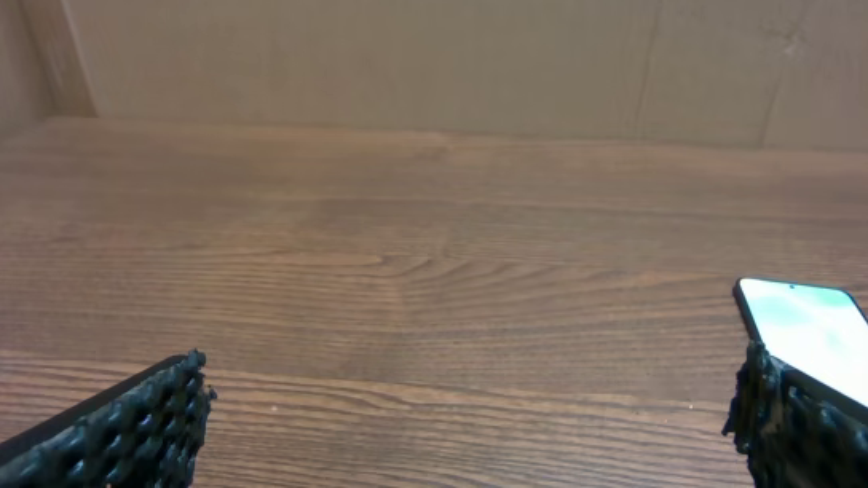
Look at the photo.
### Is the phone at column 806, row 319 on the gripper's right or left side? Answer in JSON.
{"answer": "right"}

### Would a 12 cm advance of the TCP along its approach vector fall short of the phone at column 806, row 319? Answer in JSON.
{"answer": true}

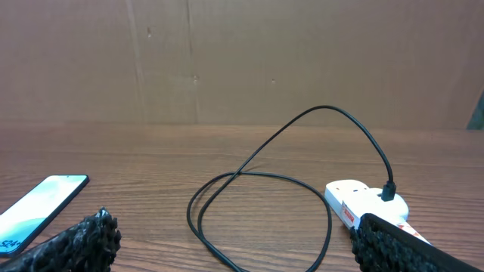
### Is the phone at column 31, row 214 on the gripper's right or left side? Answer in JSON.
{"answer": "left"}

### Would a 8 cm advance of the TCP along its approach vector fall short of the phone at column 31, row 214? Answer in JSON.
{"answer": true}

